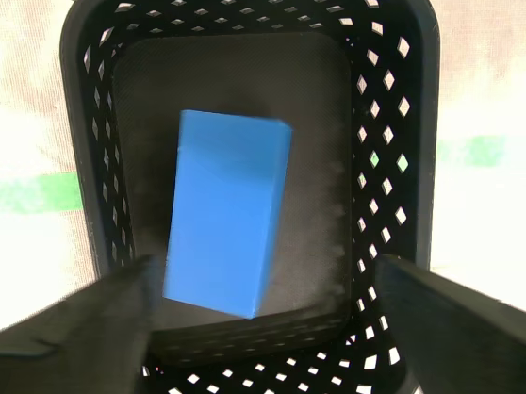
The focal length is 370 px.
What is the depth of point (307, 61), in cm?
18.7
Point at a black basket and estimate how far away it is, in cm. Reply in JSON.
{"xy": [321, 367], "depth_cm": 20.6}
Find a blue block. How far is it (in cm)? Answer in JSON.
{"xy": [231, 164], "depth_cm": 14.8}
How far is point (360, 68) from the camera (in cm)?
18.3
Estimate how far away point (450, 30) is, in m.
0.20
